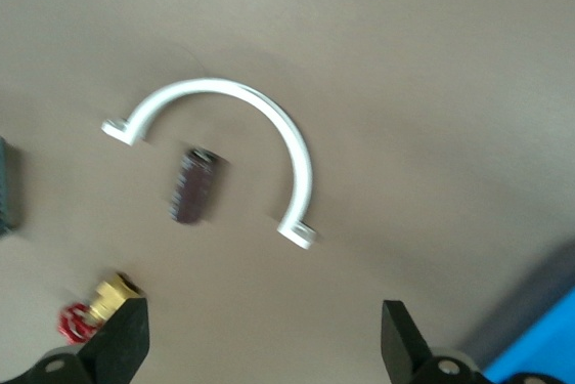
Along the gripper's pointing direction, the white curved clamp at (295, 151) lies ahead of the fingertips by 154 millimetres.
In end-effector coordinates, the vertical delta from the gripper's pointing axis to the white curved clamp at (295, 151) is 65 millimetres up.
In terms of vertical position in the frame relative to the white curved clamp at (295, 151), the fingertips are further down.
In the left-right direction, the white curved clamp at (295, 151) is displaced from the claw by 14 millimetres right.
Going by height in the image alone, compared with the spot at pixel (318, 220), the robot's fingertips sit lower.
